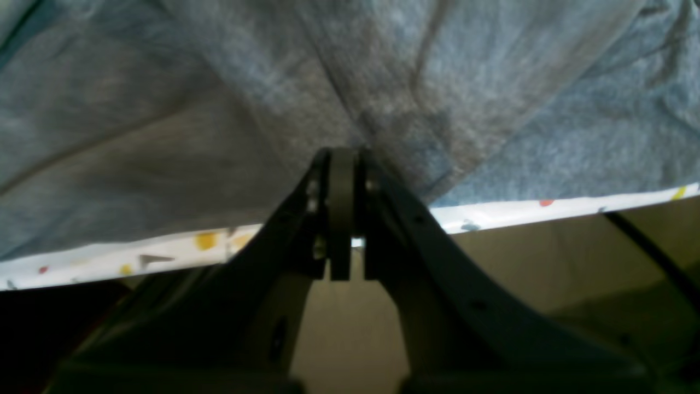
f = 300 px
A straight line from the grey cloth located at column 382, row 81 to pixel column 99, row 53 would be 13.2 cm long.
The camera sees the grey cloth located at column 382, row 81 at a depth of 13.5 cm.
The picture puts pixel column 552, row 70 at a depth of 13.1 cm.
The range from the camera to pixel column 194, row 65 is 13.8 cm.
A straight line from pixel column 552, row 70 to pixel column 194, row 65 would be 16.1 cm long.
